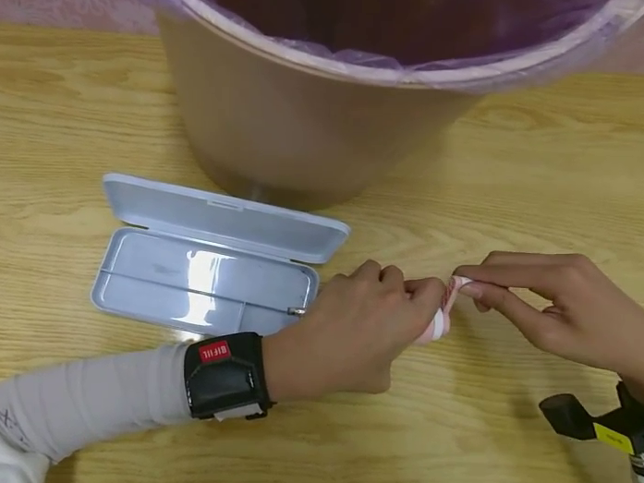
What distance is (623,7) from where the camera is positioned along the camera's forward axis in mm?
210

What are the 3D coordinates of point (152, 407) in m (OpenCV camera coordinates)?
(-0.114, 0.125, 0.295)

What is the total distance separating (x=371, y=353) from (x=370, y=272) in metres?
0.078

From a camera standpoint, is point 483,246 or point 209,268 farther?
point 483,246

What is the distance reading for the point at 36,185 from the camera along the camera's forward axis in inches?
15.74

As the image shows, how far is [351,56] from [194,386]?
24.2 centimetres

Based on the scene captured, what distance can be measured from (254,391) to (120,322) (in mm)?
170

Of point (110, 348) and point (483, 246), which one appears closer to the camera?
point (110, 348)

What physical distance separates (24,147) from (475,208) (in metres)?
0.476

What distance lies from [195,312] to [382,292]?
0.173m

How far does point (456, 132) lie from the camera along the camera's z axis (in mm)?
516

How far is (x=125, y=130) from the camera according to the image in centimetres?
43.3

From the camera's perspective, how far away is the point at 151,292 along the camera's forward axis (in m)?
0.398

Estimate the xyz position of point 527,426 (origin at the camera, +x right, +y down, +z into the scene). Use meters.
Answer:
(0.179, 0.182, 0.455)

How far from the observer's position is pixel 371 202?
48.0 cm

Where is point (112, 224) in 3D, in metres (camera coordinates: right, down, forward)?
(-0.205, -0.018, 0.409)

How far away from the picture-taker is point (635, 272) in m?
0.521

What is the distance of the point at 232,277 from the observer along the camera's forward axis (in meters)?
0.415

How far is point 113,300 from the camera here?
1.268 ft

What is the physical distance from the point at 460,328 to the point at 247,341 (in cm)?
24.3
